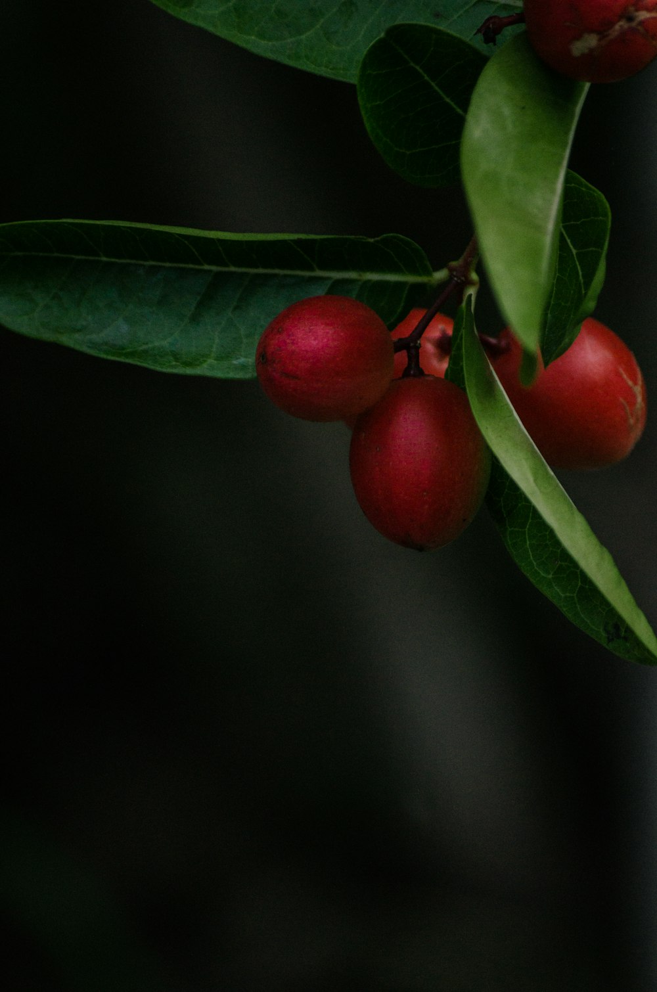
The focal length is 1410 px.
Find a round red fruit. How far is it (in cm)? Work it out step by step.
Location: (419, 463)
Edges: (419, 376), (419, 548)
Size in the image = 548 - 376 = 172 px
Actual size: about 2.1 cm
Depth = focal length * actual size / size in the image = 1410 * 2.1 / 172 = 17.2 cm
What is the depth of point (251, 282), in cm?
18.5
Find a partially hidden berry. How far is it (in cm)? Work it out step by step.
Location: (579, 399)
Edges: (499, 339), (638, 437)
Size in the image = sqrt((638 - 499)^2 + (437 - 339)^2) = 170 px
Actual size: about 2.4 cm
Depth = focal length * actual size / size in the image = 1410 * 2.4 / 170 = 19.9 cm
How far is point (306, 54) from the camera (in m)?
0.177
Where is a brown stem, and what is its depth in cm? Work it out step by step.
Location: (452, 288)
Edges: (402, 350), (477, 248)
Size in the image = sqrt((477 - 402)^2 + (350 - 248)^2) = 127 px
Actual size: about 1.6 cm
Depth = focal length * actual size / size in the image = 1410 * 1.6 / 127 = 17.8 cm
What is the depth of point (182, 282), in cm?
18.5
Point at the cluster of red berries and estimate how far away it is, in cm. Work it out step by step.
Location: (435, 414)
Edges: (262, 385), (640, 429)
Size in the image = sqrt((640 - 262)^2 + (429 - 385)^2) = 381 px
Actual size: about 4.5 cm
Depth = focal length * actual size / size in the image = 1410 * 4.5 / 381 = 16.7 cm
